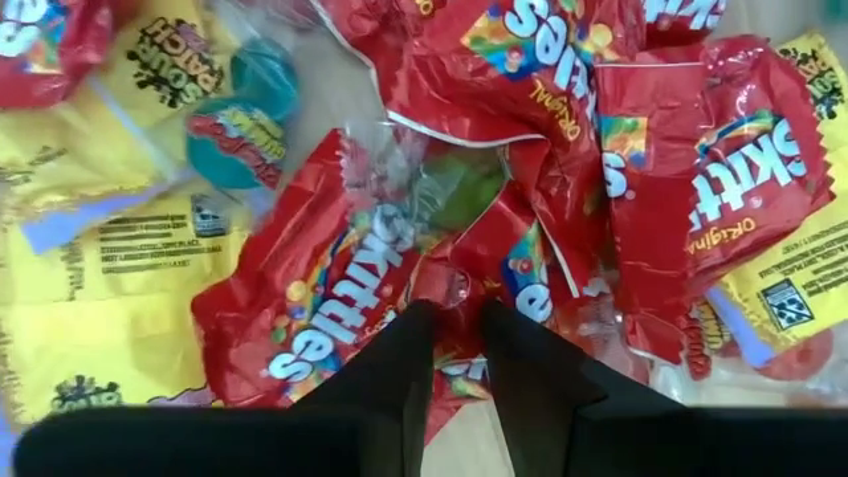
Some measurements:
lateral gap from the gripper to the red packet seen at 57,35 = 10 centimeters left
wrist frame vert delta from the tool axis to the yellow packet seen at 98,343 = 1 centimeter down
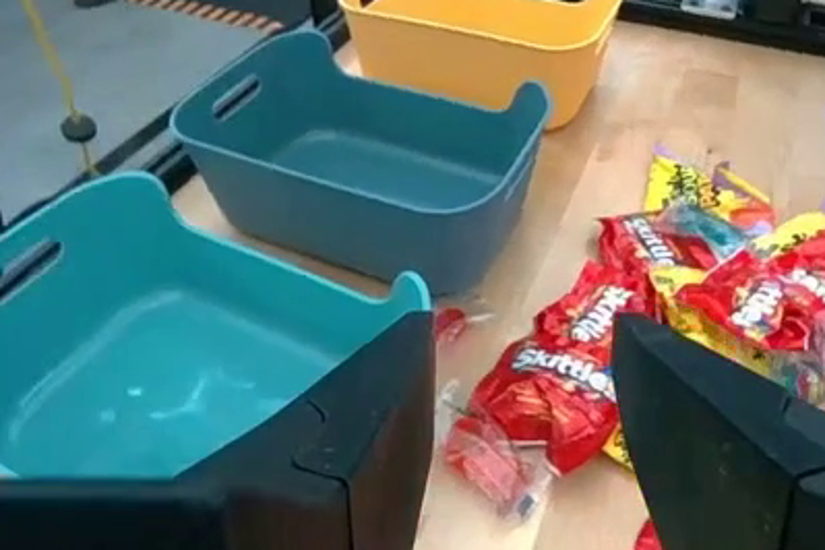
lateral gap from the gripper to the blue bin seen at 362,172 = 9 centimeters left
